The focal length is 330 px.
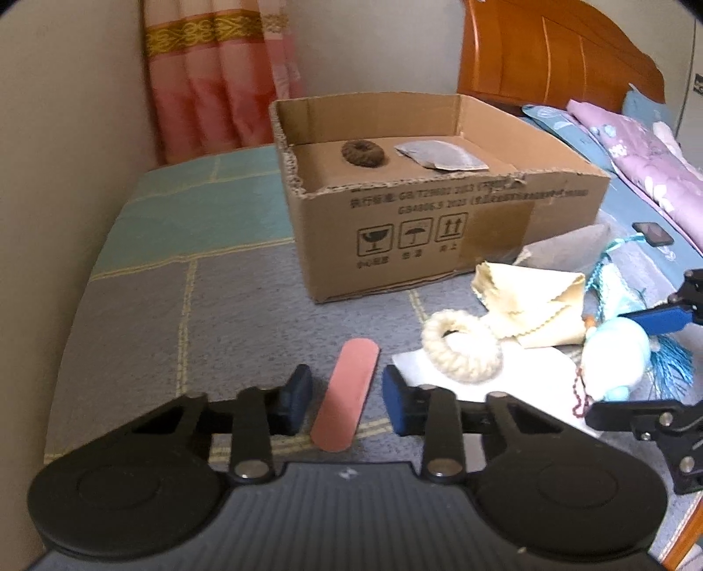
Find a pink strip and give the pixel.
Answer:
(345, 395)

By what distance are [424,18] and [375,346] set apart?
1176 millimetres

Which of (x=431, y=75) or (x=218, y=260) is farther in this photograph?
(x=431, y=75)

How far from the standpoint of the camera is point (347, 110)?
342 mm

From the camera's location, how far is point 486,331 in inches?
6.72

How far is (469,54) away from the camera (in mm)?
807

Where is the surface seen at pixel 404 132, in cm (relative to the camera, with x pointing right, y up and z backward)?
(7.3, 20.8, -37.9)

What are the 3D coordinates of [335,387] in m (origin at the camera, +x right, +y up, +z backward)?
(-0.006, -0.048, -0.165)

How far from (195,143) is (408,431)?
25.95 inches

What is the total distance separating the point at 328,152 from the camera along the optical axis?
0.336 m

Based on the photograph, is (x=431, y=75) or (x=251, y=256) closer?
(x=251, y=256)

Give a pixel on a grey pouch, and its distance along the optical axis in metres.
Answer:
(441, 156), 0.286 metres

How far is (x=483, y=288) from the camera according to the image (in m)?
0.184

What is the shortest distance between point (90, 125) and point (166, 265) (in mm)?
238

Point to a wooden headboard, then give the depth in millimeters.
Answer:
[549, 48], 792 millimeters

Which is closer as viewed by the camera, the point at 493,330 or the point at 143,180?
the point at 493,330

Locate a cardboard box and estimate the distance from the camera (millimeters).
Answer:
[439, 228], 182 millimeters

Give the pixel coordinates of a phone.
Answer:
(653, 233)

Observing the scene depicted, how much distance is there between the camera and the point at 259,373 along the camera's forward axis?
0.557ft

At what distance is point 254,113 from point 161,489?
0.686 m

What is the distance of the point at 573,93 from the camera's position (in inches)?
36.18

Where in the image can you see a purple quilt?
[637,158]

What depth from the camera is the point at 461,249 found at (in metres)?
0.200
